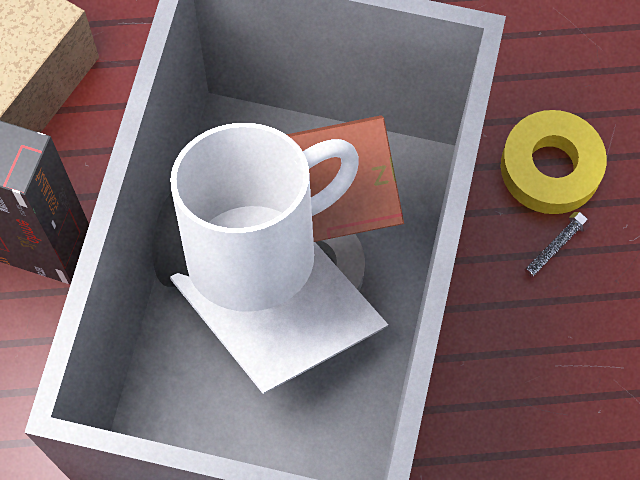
<question>Estimate how far from the lens the point at [260, 334] is. In inches, please.</question>
<answer>32.7 inches or so.</answer>
<question>hey which is further back, the point at [167, 289] or the mug at [251, 194]</question>
<answer>My answer is the point at [167, 289].</answer>
<question>What is the depth value of the bolt at [558, 242] (inches)?</question>
<answer>Looks like 35.7 inches.</answer>
<question>Does the point at [217, 10] fall at a range of less than 81 inches from the camera? Yes or no?</question>
<answer>yes</answer>
<question>Checking: how far is the mug at [251, 194] from the bolt at [558, 242] (inches)?</question>
<answer>It's about 9.4 inches.</answer>
